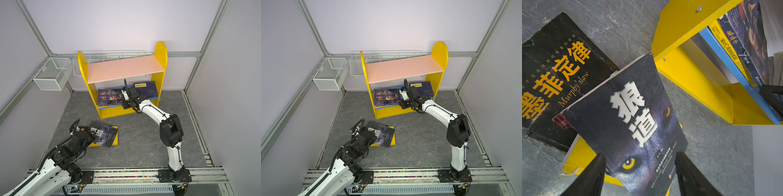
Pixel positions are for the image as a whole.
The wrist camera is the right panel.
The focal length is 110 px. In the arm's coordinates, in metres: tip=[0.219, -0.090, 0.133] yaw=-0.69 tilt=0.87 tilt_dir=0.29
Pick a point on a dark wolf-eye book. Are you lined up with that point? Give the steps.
Dark wolf-eye book: pixel (624, 119)
Going straight down, the gripper lands at: (611, 147)
Gap right in the picture: about 0.017 m
Gap up in the picture: about 0.035 m
Picture right, in the arm's axes = (cos(yaw), sin(yaw)) = (cos(-0.69), sin(-0.69)) = (0.771, -0.637)
Picture up, in the arm's axes = (-sin(yaw), cos(yaw)) = (0.637, 0.771)
Move = gap right * picture right + gap up * picture up = 0.017 * (0.771, -0.637) + 0.035 * (0.637, 0.771) = (0.035, 0.016) m
Goal = tip + move = (0.219, -0.090) + (0.035, 0.016) = (0.254, -0.074) m
Length of the move = sqrt(0.035^2 + 0.016^2) = 0.038 m
Lined up (within 0.02 m)? 0.038 >= 0.02, so no
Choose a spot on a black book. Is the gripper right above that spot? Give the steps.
Black book: pixel (539, 76)
Going straight down, the gripper lands at: (611, 147)
Gap right in the picture: about -0.088 m
Gap up in the picture: about 0.084 m
Picture right, in the arm's axes = (cos(yaw), sin(yaw)) = (cos(-0.69), sin(-0.69)) = (0.771, -0.637)
Picture up, in the arm's axes = (-sin(yaw), cos(yaw)) = (0.637, 0.771)
Move = gap right * picture right + gap up * picture up = -0.088 * (0.771, -0.637) + 0.084 * (0.637, 0.771) = (-0.014, 0.121) m
Goal = tip + move = (0.219, -0.090) + (-0.014, 0.121) = (0.205, 0.031) m
Length of the move = sqrt((-0.014)^2 + 0.121^2) = 0.122 m
Lined up (within 0.02 m)? 0.122 >= 0.02, so no
